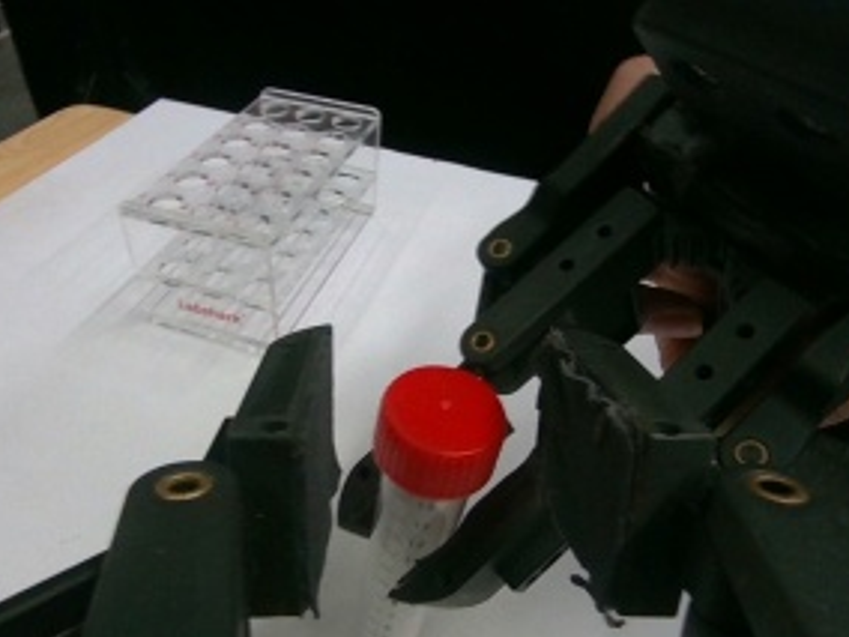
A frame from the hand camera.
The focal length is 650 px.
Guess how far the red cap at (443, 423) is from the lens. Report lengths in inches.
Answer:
4
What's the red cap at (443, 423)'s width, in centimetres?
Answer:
2
